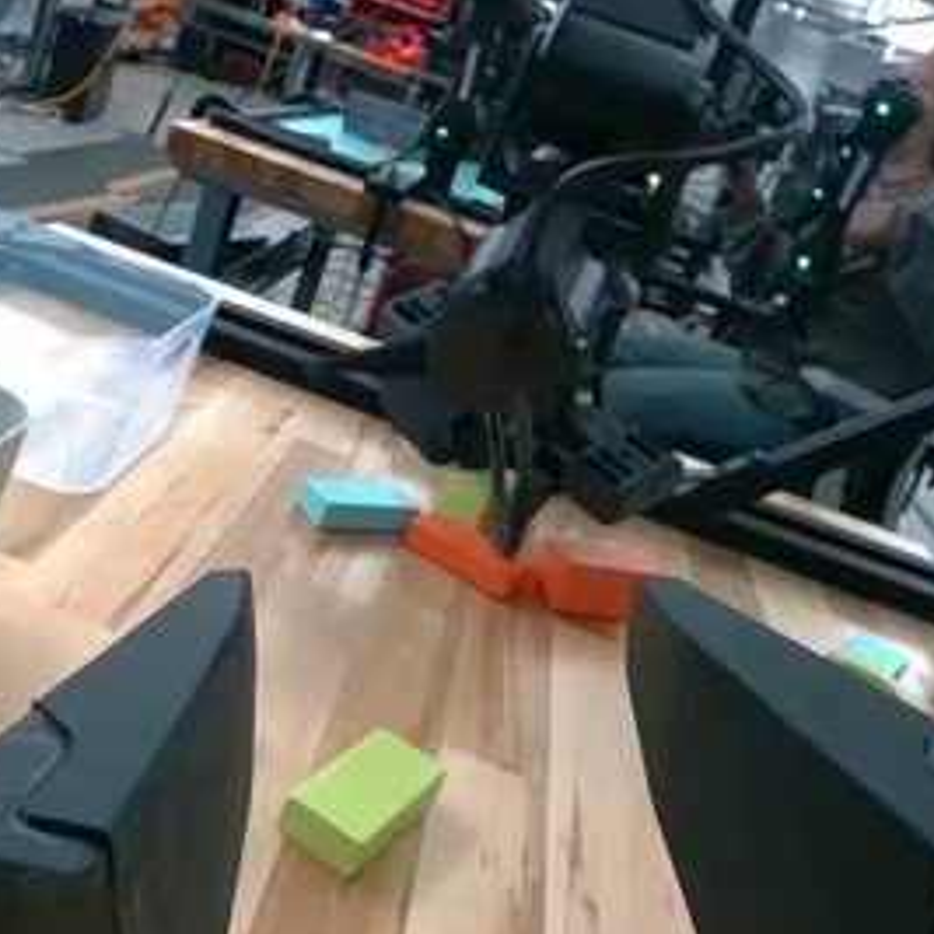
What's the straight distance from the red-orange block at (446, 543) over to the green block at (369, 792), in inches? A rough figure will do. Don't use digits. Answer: Nine inches
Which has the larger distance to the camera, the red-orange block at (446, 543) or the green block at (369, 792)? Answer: The red-orange block
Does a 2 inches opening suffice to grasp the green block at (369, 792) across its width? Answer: Yes
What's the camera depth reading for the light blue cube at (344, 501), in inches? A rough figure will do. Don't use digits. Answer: Twenty-three inches
